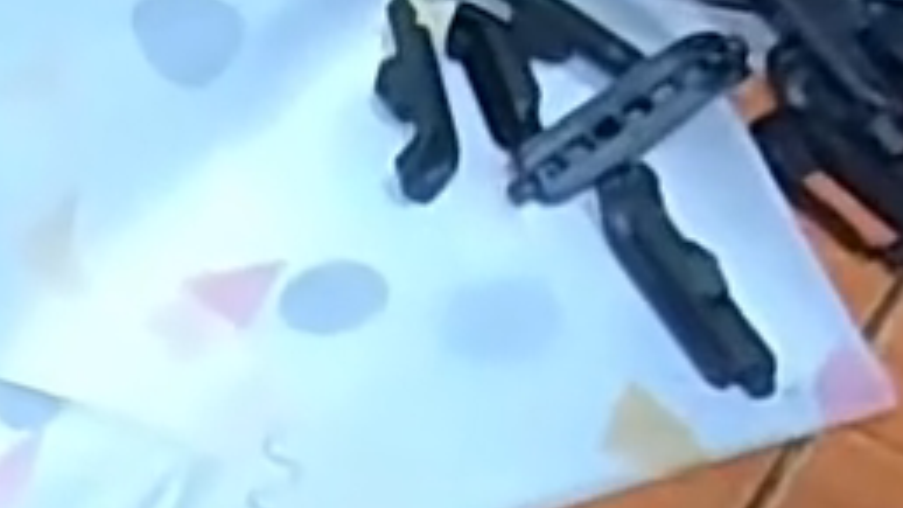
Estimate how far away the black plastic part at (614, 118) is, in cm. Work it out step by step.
Edge pixels: (512, 200), (738, 38)
Real size: about 7.5 cm
Apparent size = sqrt((738 - 512)^2 + (200 - 38)^2) = 278 px
Focal length: about 2030 px
Distance = focal length * real size / apparent size = 2030 * 7.5 / 278 = 54.8 cm
